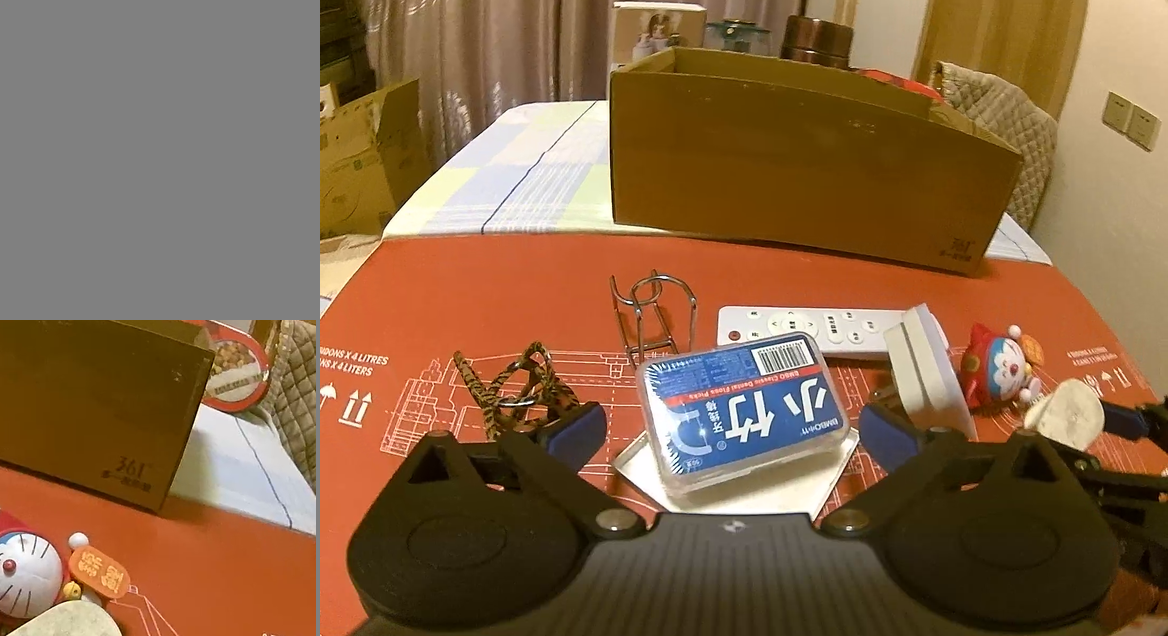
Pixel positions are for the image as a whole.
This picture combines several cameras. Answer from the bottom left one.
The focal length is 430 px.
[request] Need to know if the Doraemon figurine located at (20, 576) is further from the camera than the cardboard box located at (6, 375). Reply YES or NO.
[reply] NO
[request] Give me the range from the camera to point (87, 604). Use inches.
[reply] Close to 5 in.
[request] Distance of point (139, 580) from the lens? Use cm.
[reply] 26 cm or so.
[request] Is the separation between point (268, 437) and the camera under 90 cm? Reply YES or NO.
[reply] YES
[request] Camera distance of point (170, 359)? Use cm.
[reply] The camera is 28 cm from point (170, 359).
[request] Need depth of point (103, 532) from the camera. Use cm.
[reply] 29 cm, roughly.
